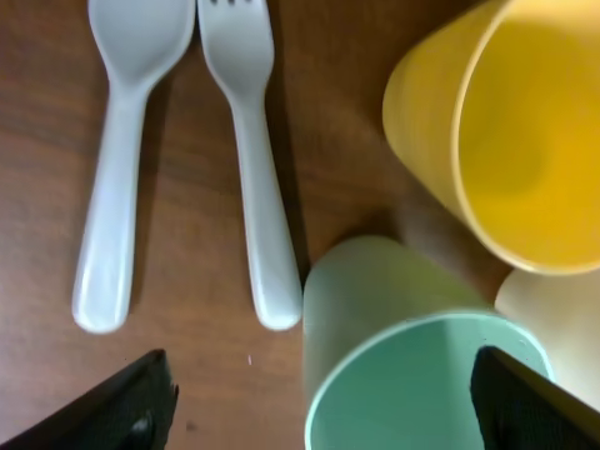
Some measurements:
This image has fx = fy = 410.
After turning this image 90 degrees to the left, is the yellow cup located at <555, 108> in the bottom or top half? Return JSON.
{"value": "top"}
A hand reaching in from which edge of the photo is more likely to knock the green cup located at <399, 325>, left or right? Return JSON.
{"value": "right"}
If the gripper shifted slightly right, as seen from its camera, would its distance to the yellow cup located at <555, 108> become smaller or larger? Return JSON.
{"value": "smaller"}
